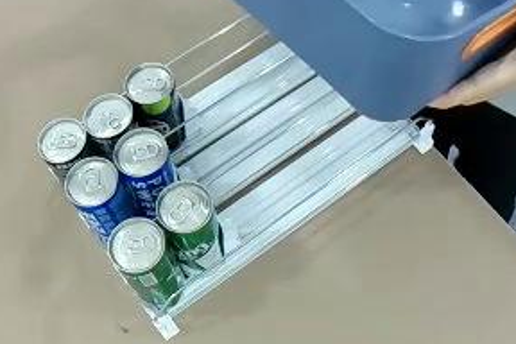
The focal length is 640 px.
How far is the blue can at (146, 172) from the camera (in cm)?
60.0
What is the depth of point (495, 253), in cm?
68.2
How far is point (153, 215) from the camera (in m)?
0.662
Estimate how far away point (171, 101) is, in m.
0.654
